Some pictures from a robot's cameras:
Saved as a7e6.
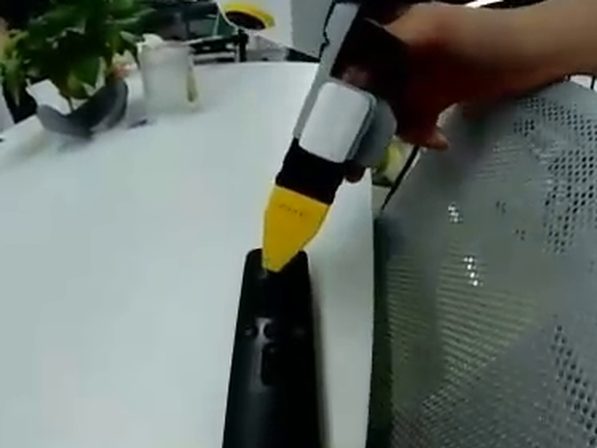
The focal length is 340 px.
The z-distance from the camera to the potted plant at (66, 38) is 42.2 cm.
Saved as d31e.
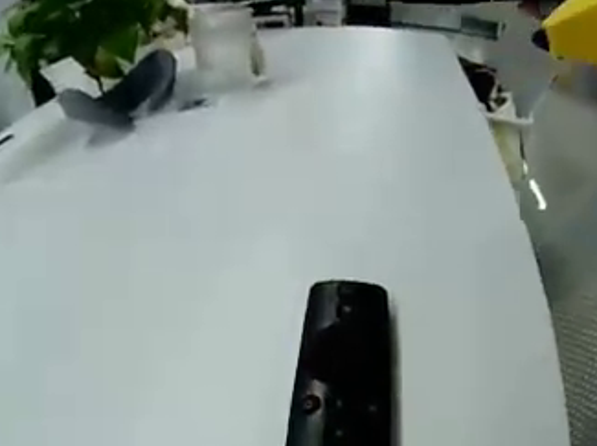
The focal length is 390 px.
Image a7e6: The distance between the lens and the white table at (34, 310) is 16.9 cm.
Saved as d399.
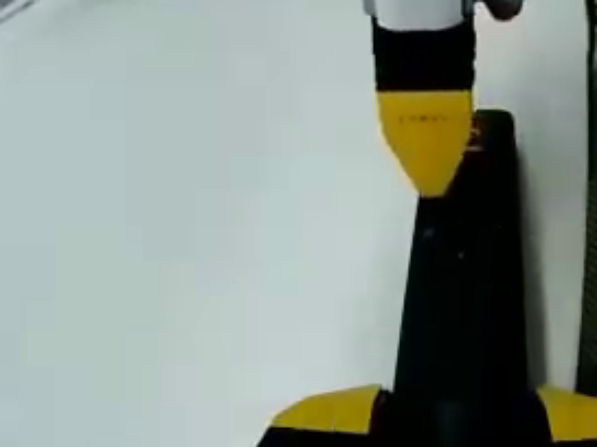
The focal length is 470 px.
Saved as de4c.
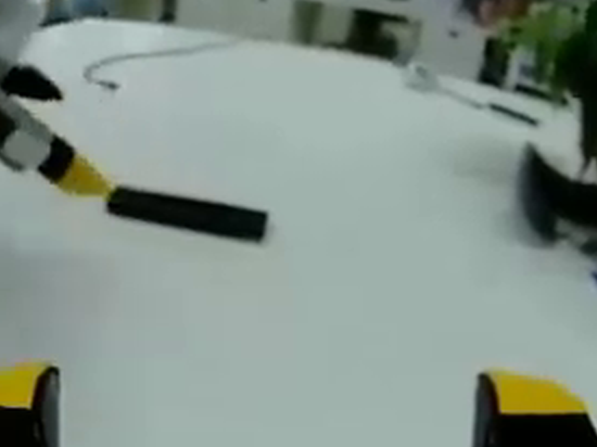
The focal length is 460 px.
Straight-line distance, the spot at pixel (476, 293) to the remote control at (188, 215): 26.2 cm.
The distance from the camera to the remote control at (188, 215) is 40.0 cm.
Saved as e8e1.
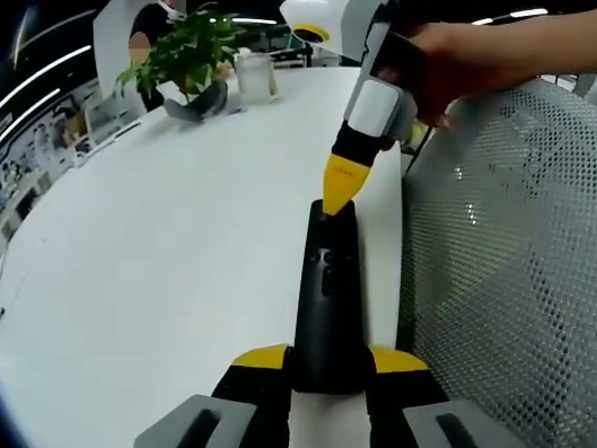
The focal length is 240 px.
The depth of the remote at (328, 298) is 13.0 cm.
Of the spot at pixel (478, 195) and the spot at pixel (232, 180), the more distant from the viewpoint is the spot at pixel (232, 180).
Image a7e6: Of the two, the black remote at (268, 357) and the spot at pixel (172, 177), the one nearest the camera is the black remote at (268, 357).
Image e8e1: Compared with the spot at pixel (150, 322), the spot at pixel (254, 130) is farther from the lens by 25.2 cm.
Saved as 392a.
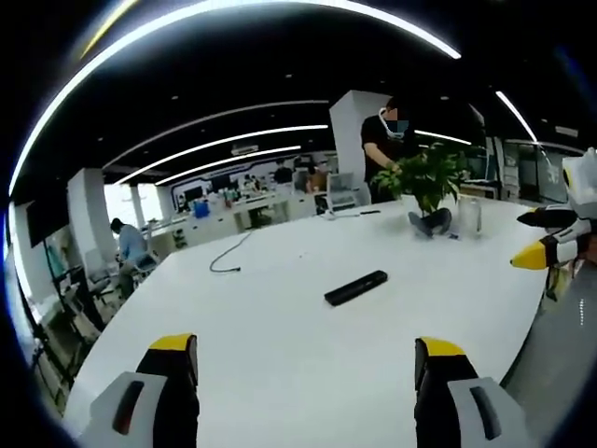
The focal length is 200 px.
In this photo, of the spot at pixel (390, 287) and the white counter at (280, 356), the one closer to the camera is the white counter at (280, 356).
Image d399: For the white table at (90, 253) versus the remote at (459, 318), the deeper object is the white table.
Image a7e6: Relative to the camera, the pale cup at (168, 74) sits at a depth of 52.0 cm.
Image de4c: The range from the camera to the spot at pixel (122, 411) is 23.9 cm.
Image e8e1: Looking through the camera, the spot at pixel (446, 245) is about 14.2 cm away.
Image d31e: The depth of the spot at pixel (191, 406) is 14.9 cm.
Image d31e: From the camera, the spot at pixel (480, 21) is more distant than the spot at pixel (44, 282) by 463.3 cm.
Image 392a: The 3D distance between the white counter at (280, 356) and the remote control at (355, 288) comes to 20.6 cm.
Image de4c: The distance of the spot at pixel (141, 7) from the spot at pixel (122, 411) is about 340.1 cm.
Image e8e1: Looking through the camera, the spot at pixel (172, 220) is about 23.4 cm away.
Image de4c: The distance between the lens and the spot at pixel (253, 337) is 30.8 cm.
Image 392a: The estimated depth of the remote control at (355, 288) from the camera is 39.1 cm.
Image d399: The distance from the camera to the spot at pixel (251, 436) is 14.0 cm.
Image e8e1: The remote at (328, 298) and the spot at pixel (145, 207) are 26.2 cm apart.
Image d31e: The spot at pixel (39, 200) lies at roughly 35.1 cm from the camera.
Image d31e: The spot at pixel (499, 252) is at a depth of 21.4 cm.
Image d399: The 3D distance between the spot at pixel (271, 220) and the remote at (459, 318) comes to 10.3 cm.
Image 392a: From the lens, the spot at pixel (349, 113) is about 270.8 cm away.
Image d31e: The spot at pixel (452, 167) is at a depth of 30.7 cm.
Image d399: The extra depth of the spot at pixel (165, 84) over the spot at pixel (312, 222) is 11.6 cm.
